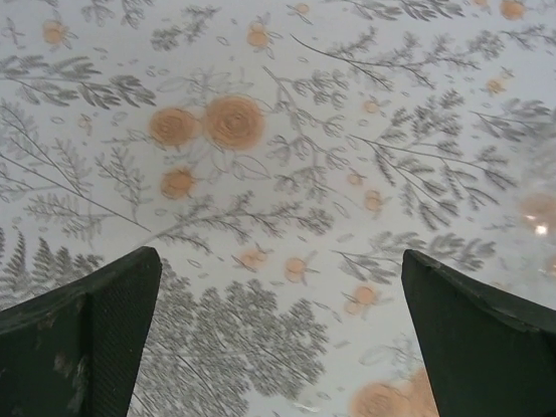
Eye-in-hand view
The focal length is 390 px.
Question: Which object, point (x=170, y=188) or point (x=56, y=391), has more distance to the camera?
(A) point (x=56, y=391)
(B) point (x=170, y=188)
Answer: (B)

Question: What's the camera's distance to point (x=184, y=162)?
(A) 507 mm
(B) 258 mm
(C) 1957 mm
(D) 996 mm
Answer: (B)

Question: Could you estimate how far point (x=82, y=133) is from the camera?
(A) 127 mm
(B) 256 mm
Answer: (B)

